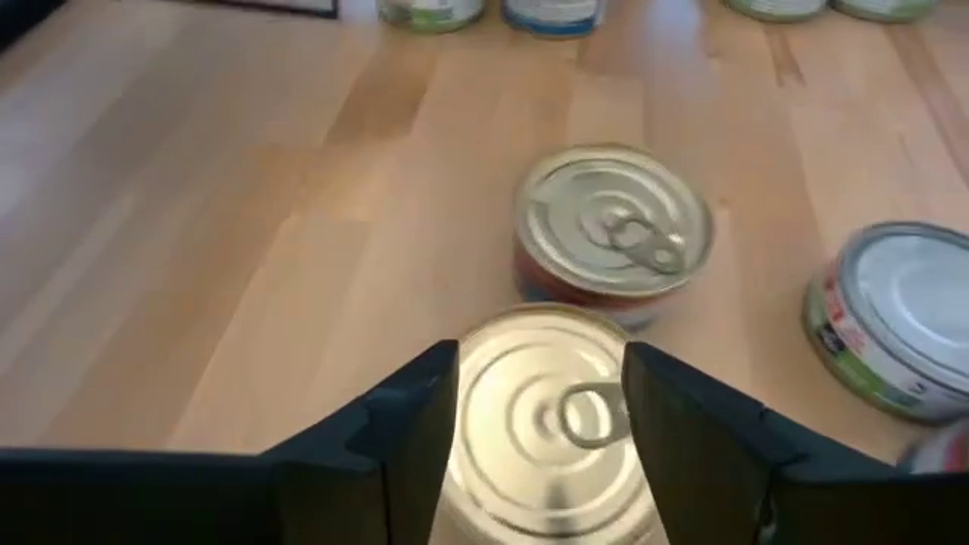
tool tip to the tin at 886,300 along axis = 0.086 m
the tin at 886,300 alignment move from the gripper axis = right 0.151 m, down 0.021 m
